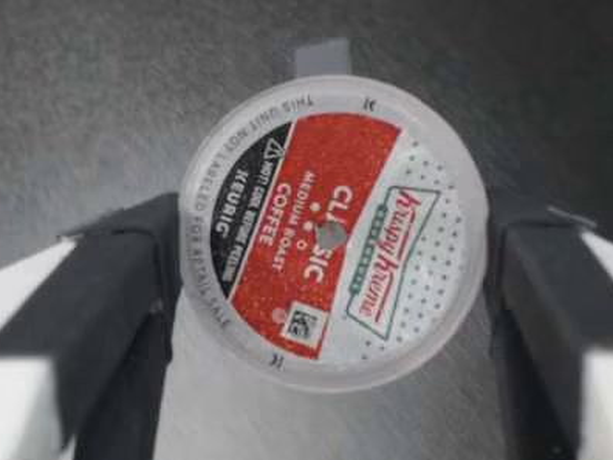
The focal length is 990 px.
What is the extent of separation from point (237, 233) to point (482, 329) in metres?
0.165

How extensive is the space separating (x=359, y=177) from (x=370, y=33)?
0.662 feet

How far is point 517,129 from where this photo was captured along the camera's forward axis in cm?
29.0

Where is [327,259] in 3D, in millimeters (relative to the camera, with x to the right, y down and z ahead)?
(3, 4, 121)

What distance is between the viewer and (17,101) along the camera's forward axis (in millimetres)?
353

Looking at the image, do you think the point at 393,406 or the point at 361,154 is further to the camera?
the point at 393,406

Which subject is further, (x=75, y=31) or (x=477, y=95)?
(x=75, y=31)

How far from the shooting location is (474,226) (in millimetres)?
117

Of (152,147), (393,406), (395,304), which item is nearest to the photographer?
(395,304)

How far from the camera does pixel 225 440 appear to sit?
29.2 centimetres

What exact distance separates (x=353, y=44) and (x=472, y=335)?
0.102m

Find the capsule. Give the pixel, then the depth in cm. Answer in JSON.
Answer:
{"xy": [335, 234], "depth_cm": 12.1}

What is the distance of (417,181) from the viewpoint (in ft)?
0.391

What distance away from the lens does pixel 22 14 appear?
0.363m

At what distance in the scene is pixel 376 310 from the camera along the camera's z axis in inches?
4.69

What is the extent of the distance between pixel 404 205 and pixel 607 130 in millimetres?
179

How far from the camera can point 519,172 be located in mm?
286

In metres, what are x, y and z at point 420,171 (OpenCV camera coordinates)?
(0.014, -0.007, 0.119)
